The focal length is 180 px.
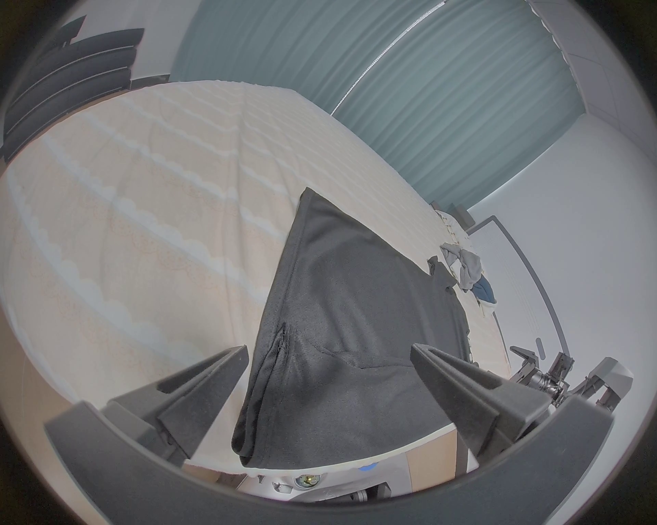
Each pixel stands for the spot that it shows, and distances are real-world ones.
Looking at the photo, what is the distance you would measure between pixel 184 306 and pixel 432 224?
112.2 cm

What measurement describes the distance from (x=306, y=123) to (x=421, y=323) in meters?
0.69

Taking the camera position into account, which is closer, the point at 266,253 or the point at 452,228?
the point at 266,253

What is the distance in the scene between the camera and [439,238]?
2.745 ft

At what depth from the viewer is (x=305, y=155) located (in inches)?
14.25

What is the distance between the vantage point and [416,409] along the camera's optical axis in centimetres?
16.7

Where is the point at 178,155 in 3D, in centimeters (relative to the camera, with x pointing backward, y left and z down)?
(-16.1, 18.9, -13.7)

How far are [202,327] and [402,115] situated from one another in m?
1.69

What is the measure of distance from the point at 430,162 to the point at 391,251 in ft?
5.09

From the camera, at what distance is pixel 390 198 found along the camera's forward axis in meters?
0.60

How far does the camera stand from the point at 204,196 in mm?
161

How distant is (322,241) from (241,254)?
0.11 m

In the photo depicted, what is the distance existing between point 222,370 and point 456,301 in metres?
0.61

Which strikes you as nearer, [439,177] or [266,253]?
[266,253]

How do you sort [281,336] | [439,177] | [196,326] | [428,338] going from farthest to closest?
[439,177], [428,338], [281,336], [196,326]

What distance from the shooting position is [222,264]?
0.468 ft

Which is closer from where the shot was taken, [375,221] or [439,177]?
[375,221]

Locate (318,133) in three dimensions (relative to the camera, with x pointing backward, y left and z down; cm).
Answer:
(-53.1, 3.1, -44.9)

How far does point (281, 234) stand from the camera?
20.6 centimetres

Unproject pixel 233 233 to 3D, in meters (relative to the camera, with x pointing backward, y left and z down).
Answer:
(-0.163, 0.093, -0.029)

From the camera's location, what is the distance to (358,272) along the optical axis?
0.24 m

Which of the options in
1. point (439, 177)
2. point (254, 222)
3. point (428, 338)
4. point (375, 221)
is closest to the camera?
point (254, 222)

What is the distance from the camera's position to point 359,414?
0.13 metres
